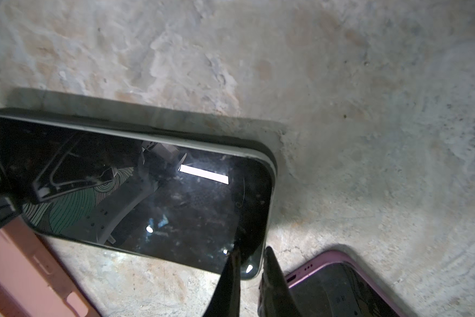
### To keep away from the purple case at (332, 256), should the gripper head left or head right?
left

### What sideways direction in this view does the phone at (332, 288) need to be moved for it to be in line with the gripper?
left

